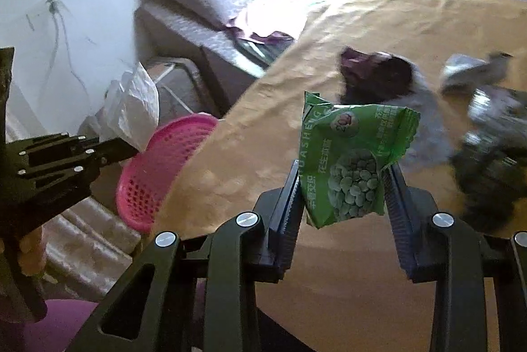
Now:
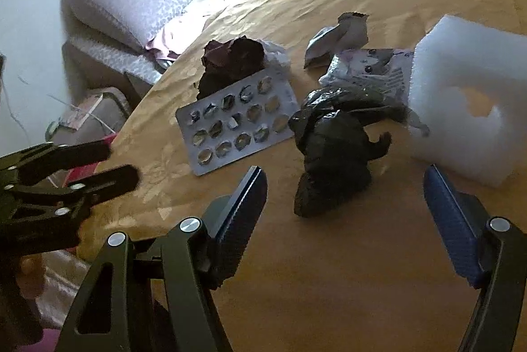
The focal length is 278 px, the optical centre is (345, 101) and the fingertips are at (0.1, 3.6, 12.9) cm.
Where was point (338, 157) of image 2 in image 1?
[503, 200]
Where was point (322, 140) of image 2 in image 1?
[494, 183]
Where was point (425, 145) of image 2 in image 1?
out of view
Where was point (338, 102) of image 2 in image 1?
[506, 148]
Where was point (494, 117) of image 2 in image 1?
out of view
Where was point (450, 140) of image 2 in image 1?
out of view
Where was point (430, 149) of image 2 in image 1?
out of view
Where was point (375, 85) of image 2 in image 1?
[520, 129]
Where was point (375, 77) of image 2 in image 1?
[519, 121]
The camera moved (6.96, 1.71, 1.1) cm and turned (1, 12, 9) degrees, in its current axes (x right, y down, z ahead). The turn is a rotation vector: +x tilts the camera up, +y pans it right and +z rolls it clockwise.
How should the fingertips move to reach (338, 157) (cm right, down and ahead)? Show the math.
Match in image 1: (503, 200)
Lens distortion: too large to triangulate
Depth by eye ~ 13.7 cm
Right of the camera = (x - centre x) * depth / focal length = (338 - 345) * 13.7 / 278 = -0.3 cm
Down from the camera = (y - centre y) * depth / focal length = (157 - 101) * 13.7 / 278 = 2.8 cm
Offset = (right, down, depth) - fingertips = (-0.3, 2.8, 13.7) - (0.1, 3.6, 12.9) = (-0.4, -0.8, 0.8) cm
Between the fingers? maybe
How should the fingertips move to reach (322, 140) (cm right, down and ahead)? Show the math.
Match in image 1: (494, 183)
Lens distortion: too large to triangulate
Depth by eye ~ 13.6 cm
Right of the camera = (x - centre x) * depth / focal length = (322 - 345) * 13.6 / 278 = -1.1 cm
Down from the camera = (y - centre y) * depth / focal length = (140 - 101) * 13.6 / 278 = 1.9 cm
Offset = (right, down, depth) - fingertips = (-1.1, 1.9, 13.6) - (0.1, 3.6, 12.9) = (-1.2, -1.7, 0.7) cm
Between the fingers? maybe
